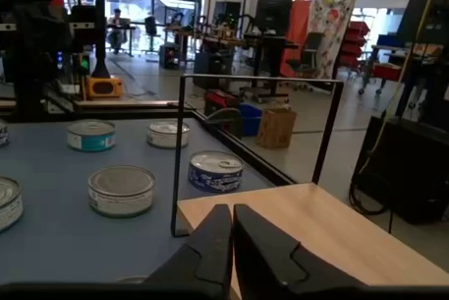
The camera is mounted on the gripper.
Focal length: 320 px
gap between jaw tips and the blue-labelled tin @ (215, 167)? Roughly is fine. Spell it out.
thirty-seven centimetres
